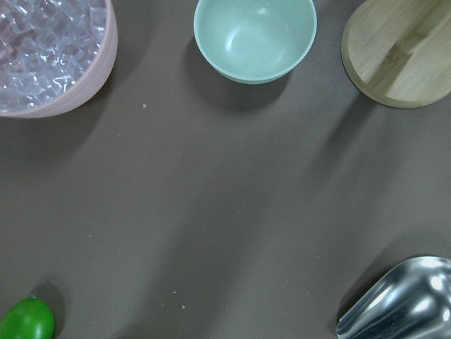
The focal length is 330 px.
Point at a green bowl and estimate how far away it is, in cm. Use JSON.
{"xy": [254, 40], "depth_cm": 40.1}
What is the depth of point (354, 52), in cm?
39.1
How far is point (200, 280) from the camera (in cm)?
37.9
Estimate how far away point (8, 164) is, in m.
0.41
